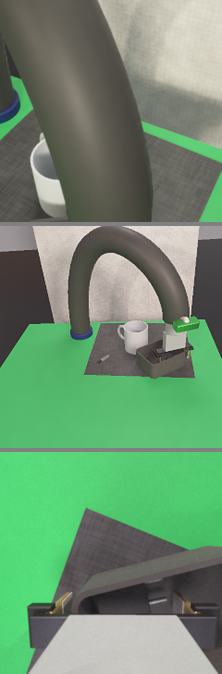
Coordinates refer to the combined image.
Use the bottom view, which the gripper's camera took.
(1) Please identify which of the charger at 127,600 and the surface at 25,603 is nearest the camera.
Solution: The charger at 127,600 is closest.
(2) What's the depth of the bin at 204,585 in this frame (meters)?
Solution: It's about 0.161 meters away.
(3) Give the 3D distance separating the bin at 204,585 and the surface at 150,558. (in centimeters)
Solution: Somewhere around 5.7 centimeters.
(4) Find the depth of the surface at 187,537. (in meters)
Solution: Estimated at 0.161 meters.
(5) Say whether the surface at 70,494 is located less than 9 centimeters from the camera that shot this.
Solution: No.
